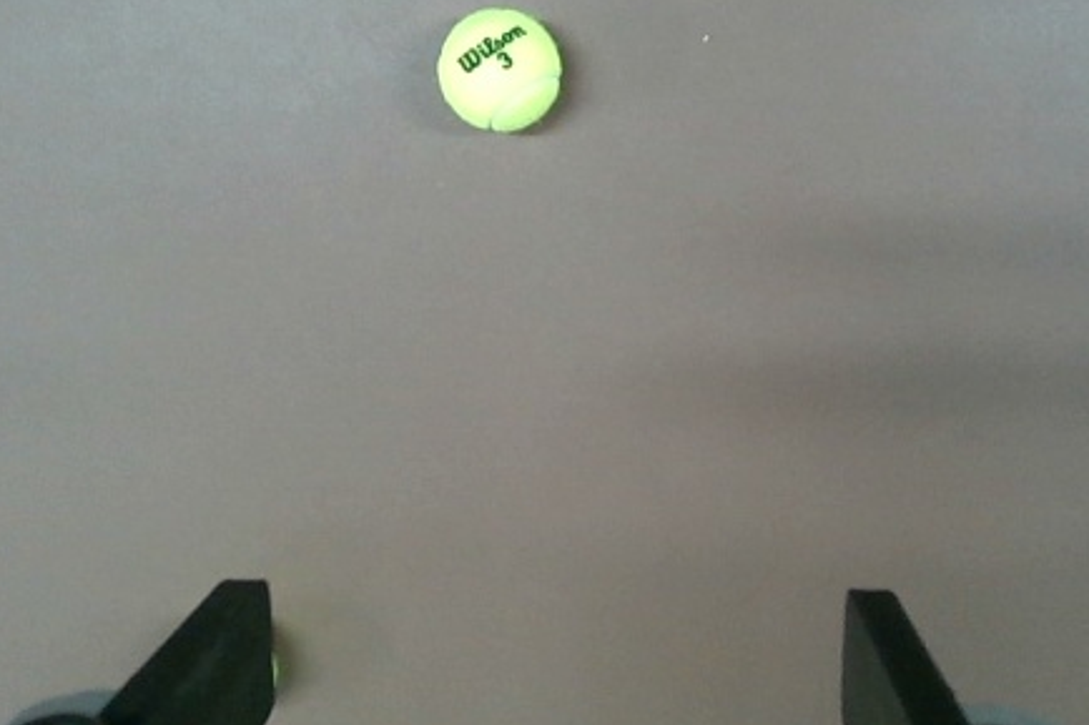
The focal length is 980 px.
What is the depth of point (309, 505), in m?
0.632
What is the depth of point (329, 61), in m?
0.586
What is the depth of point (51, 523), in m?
0.633
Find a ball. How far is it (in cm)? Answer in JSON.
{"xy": [498, 58], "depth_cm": 52.6}
